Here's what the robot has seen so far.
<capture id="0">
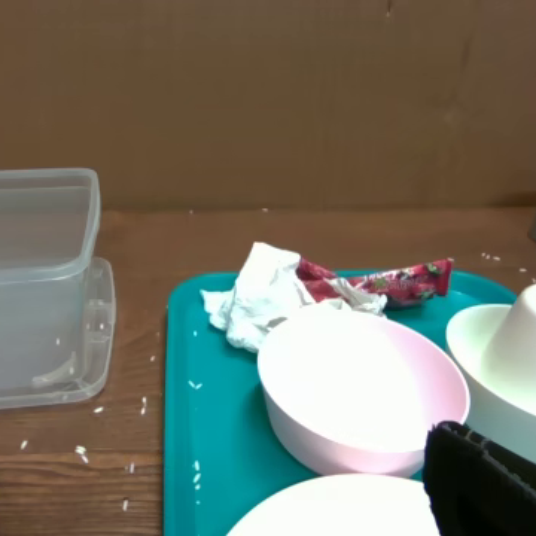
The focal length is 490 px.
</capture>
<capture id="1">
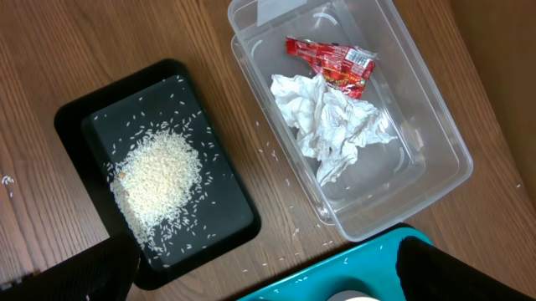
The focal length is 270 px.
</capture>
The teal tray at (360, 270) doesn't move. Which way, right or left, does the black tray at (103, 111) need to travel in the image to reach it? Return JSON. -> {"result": "right"}
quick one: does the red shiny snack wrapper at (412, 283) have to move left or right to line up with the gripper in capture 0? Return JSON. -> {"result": "left"}
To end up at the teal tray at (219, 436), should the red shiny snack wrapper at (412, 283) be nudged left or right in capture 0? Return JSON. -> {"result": "left"}
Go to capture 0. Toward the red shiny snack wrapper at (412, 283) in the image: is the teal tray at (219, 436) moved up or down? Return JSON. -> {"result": "up"}
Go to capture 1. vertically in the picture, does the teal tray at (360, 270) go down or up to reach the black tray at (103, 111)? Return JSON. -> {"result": "up"}
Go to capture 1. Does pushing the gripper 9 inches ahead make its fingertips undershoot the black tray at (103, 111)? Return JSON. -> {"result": true}
